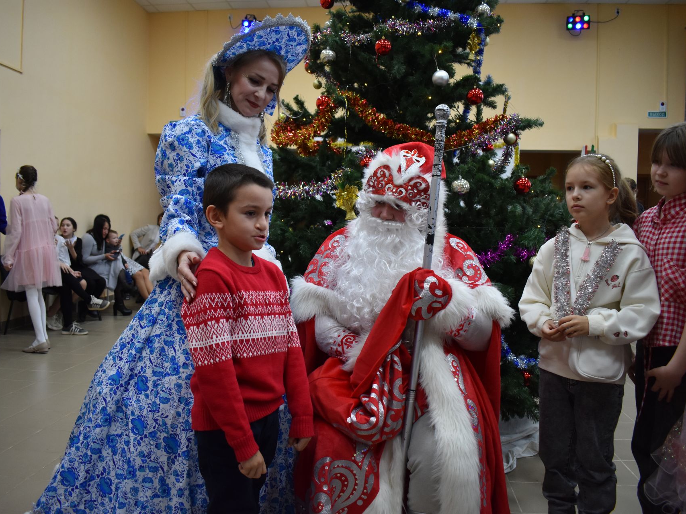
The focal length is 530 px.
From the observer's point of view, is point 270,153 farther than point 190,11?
No

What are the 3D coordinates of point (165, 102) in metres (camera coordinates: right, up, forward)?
(-3.32, 2.90, 9.79)

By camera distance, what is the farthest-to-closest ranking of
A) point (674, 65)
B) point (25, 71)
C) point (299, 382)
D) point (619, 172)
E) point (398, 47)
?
point (674, 65), point (25, 71), point (398, 47), point (619, 172), point (299, 382)

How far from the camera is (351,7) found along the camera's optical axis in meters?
3.64

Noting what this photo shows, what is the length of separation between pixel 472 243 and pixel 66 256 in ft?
18.5

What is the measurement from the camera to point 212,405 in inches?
54.4

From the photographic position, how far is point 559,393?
1.91 metres

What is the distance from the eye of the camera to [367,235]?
2.08 meters

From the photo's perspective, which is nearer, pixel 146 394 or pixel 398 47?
pixel 146 394

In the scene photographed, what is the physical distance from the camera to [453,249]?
2.05 meters

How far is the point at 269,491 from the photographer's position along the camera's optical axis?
6.24 ft

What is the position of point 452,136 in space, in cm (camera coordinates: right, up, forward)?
(62, 69, 299)

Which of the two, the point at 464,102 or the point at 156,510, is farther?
the point at 464,102

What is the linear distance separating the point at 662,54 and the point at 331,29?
26.8ft

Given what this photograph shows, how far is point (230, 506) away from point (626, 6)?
1028 centimetres

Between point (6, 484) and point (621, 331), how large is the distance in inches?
108

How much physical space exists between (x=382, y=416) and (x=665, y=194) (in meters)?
1.29

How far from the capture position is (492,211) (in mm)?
2859

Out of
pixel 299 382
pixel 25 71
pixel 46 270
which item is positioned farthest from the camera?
pixel 25 71

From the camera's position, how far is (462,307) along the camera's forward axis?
183 centimetres

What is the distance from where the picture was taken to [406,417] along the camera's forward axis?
5.83ft

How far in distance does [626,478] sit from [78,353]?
15.7 ft

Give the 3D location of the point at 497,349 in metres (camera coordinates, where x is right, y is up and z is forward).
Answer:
(0.57, -0.34, 1.96)
